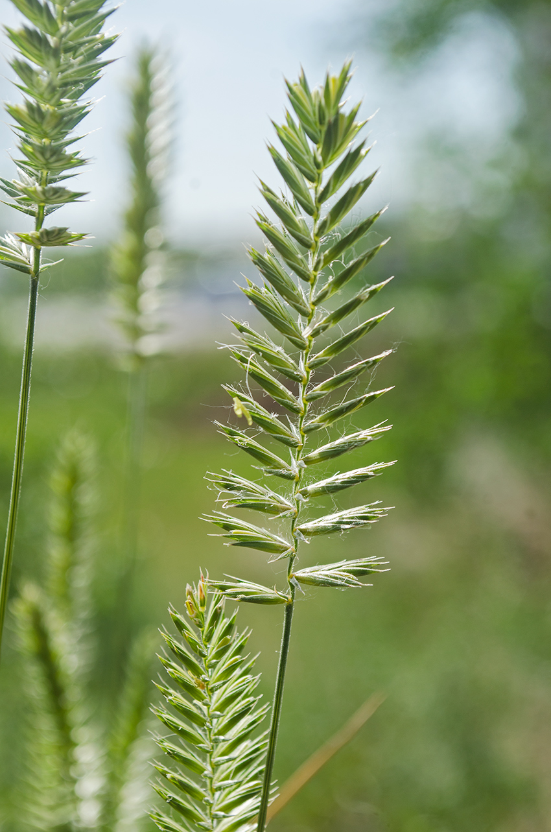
I want to know how far the slender green stem near x=129, y=516 is from the dry brown straw near x=325, y=753. Give it in inches. Roughly is fine. Reply in plain English.
=> About 3 in, straight-line.
Estimate the distance from the camera to the slender green stem near x=129, y=516. Give it in inches. Roughly is fine. Reply in plain English.
=> Its depth is about 7 in.
